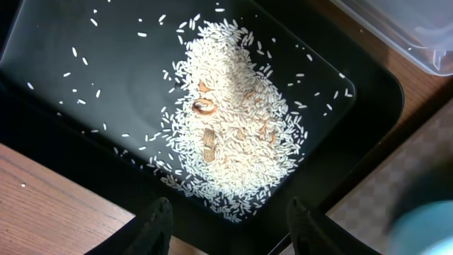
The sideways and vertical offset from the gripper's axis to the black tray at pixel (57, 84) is 14 cm left and 2 cm up.
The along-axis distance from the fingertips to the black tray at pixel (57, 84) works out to 11 cm.
